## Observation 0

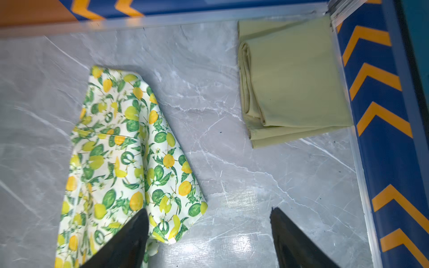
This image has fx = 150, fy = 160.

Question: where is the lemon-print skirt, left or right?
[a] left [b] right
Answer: a

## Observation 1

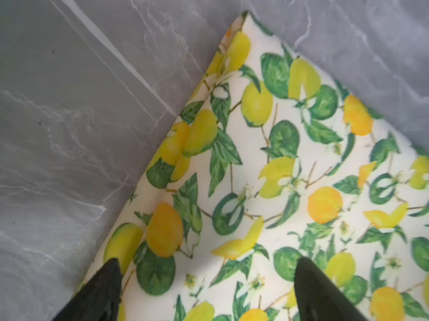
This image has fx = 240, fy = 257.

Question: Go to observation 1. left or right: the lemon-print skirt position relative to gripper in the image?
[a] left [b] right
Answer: b

